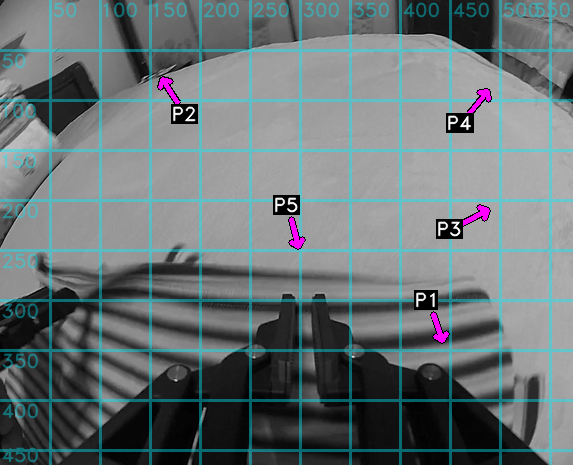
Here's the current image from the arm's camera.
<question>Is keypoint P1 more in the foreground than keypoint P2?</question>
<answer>yes</answer>
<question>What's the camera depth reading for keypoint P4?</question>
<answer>289 mm</answer>
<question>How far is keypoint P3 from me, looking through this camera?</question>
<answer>153 mm</answer>
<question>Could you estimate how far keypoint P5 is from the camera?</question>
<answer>174 mm</answer>
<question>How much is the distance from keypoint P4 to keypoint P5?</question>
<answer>449 mm</answer>
